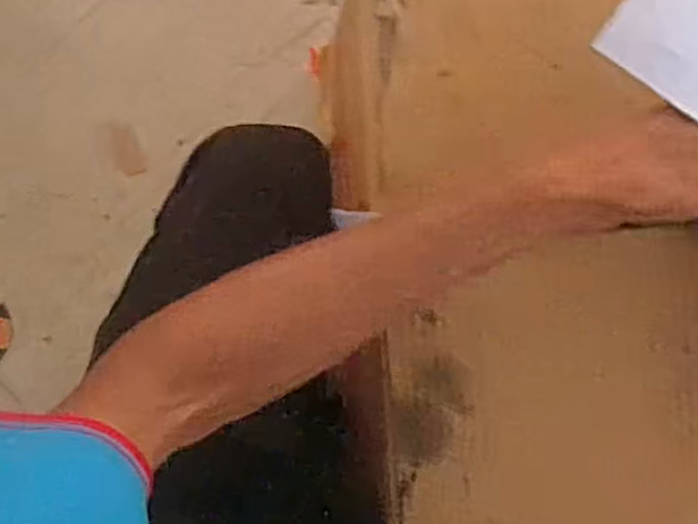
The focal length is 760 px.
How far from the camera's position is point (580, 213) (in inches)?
15.40

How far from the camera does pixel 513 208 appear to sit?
38.1cm

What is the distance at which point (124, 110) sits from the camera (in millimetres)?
794

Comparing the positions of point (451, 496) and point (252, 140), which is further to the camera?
point (252, 140)

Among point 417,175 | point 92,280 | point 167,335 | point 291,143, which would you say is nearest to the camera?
point 167,335

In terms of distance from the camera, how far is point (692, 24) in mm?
366

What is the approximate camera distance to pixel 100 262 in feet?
2.584

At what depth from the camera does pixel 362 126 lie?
460 mm

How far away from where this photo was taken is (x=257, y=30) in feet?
2.622

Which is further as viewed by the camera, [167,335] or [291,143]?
[291,143]

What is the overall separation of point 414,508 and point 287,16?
535 millimetres

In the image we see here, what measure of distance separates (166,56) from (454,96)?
45.1 cm

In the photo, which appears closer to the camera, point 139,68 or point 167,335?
point 167,335

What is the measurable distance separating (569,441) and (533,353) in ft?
0.191

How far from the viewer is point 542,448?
48.5cm

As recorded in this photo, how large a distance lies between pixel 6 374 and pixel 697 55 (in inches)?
28.07

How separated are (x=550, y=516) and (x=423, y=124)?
0.801ft

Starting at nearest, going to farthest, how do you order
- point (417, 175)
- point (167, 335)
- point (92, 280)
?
point (167, 335) → point (417, 175) → point (92, 280)

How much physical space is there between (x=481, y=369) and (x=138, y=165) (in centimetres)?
47.5

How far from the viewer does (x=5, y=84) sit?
78.7cm

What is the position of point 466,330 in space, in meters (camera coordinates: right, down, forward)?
(0.065, 0.039, 0.462)

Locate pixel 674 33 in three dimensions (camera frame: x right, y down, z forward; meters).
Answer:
(0.145, -0.105, 0.371)

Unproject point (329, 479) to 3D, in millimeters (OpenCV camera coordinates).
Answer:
(-19, 171, 616)
